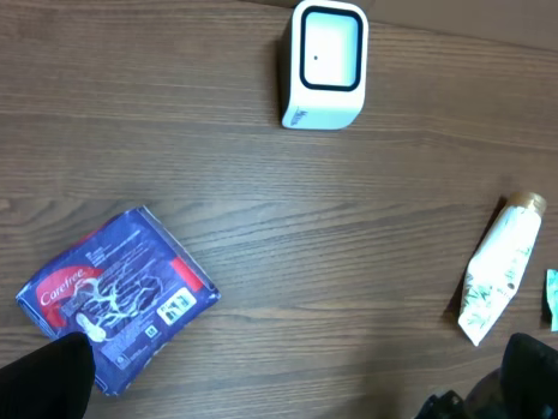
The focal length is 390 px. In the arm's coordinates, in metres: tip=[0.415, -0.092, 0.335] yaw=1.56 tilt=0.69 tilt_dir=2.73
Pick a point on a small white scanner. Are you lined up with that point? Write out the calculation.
Small white scanner: at (322, 55)
Spot straight below the gripper: (195, 300)
Error right in the picture ~ 0.118 m
Error up in the picture ~ 0.260 m
Picture right, in the arm's axes = (cos(yaw), sin(yaw)) = (cos(1.56), sin(1.56)) = (0.011, 1.000)
Picture up, in the arm's axes = (-sin(yaw), cos(yaw)) = (-1.000, 0.011)
Move = error right * picture right + error up * picture up = 0.118 * (0.011, 1.000) + 0.260 * (-1.000, 0.011) = (-0.259, 0.121) m
New position = tip + move = (0.415, -0.092) + (-0.259, 0.121) = (0.156, 0.029) m
Length of the move = sqrt((-0.259)**2 + 0.121**2) = 0.286 m
Lined up (within 0.02 m)? 0.286 >= 0.02, so no
